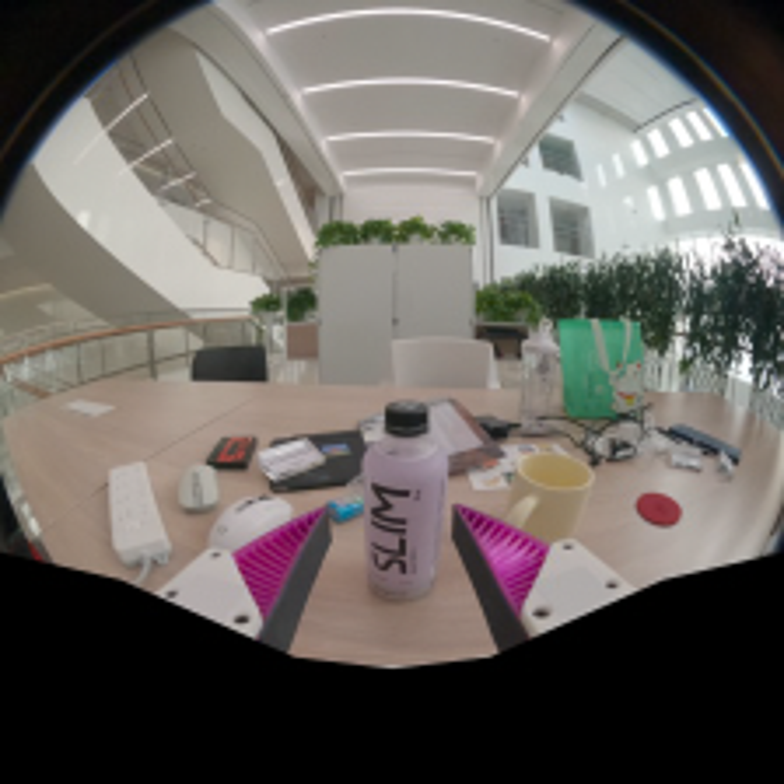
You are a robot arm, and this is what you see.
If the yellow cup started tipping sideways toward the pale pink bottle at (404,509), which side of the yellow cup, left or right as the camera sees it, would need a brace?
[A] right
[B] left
B
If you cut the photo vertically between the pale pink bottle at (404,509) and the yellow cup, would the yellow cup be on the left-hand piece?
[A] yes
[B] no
B
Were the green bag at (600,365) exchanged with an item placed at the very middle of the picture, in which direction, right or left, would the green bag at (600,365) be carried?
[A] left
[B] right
A
